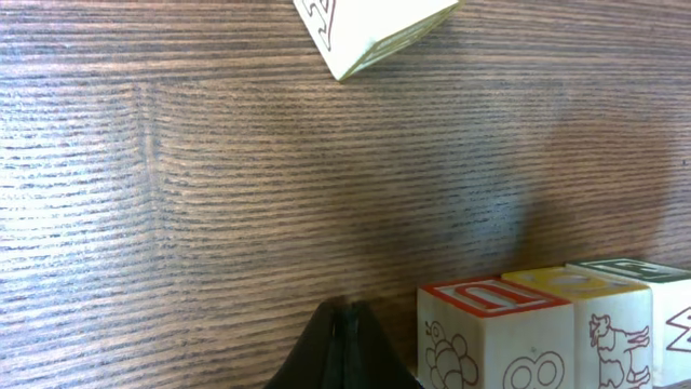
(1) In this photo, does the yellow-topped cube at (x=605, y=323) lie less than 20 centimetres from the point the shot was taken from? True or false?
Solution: true
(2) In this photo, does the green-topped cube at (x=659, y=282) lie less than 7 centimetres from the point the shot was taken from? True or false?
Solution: false
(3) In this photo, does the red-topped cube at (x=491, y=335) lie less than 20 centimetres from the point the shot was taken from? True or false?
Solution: true
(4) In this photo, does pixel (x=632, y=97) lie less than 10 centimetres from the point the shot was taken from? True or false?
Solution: false
